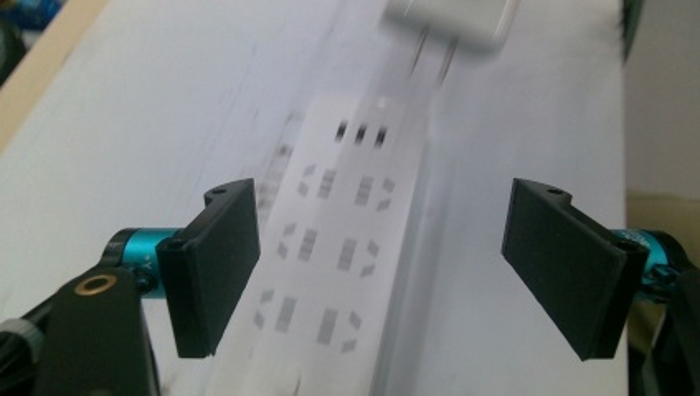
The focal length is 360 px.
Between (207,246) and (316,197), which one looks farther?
(316,197)

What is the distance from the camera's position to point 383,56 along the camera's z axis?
0.31 m

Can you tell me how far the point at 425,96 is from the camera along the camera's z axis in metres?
0.28

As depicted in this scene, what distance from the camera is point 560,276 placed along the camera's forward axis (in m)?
0.09

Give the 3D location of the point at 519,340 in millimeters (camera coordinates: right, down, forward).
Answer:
(99, 83, 208)

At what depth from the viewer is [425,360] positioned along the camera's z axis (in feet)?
0.69

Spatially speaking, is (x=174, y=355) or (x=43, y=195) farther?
(x=43, y=195)

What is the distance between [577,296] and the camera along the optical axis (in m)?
0.08

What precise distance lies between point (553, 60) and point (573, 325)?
26.6 cm

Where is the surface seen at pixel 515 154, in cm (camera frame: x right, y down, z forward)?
(11.8, -3.1, 25.4)

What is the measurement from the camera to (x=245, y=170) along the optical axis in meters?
0.28

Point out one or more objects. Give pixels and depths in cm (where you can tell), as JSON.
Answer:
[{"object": "power strip", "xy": [331, 273], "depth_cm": 21.0}, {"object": "charger", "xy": [449, 20]}]

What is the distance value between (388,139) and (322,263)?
92 millimetres

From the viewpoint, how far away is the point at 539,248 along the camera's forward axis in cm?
9.5

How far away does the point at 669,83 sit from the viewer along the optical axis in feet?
3.11

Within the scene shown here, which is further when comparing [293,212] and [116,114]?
[116,114]

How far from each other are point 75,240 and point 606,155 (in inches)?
15.61

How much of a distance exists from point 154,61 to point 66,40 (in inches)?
4.66
